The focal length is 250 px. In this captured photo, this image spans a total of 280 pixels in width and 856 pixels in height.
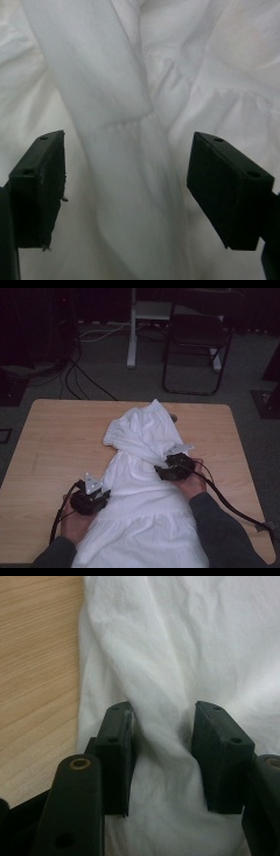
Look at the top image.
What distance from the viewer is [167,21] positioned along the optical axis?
21.7 cm

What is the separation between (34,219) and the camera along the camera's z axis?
0.226ft

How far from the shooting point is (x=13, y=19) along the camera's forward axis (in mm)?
190

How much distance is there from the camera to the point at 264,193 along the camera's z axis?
75 millimetres

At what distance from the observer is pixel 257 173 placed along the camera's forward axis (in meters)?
0.077

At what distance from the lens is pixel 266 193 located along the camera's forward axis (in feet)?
0.246

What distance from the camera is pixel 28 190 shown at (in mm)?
67
